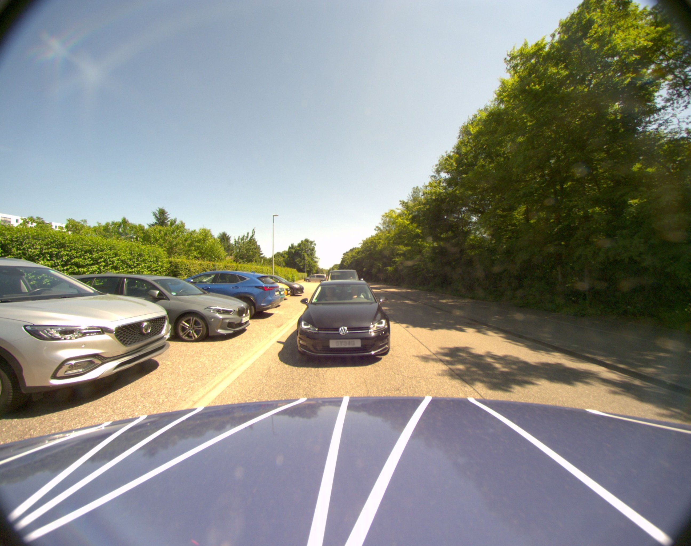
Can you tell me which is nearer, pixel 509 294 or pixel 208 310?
pixel 208 310

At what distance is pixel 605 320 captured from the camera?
28.4ft

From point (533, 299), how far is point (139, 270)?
18827mm

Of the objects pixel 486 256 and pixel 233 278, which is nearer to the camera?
pixel 233 278

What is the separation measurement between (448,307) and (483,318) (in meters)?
3.48

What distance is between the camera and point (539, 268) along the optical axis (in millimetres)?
13361

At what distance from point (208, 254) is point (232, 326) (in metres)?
14.5

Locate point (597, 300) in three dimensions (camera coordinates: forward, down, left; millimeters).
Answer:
(10184, 1037, -10499)

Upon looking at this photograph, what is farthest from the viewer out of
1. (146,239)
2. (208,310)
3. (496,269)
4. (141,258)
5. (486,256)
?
(486,256)

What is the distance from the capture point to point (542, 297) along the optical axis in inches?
517

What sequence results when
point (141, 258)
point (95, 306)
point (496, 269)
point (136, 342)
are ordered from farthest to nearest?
point (496, 269) → point (141, 258) → point (95, 306) → point (136, 342)

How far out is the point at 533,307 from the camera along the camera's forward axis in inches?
459

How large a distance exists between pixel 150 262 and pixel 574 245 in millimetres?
17124

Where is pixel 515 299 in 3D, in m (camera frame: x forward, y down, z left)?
(14.82, 1.43, -10.32)

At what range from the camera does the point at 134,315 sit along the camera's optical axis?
3653mm

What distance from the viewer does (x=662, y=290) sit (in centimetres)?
790

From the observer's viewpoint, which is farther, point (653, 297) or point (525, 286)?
point (525, 286)

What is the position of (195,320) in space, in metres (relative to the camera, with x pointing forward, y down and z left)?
(5.25, 0.96, 3.28)

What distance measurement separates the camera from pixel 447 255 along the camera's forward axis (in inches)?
952

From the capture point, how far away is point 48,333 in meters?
2.59

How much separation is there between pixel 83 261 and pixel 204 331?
5.97 metres

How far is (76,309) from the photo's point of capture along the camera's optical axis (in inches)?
133

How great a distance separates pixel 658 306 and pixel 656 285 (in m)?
1.78
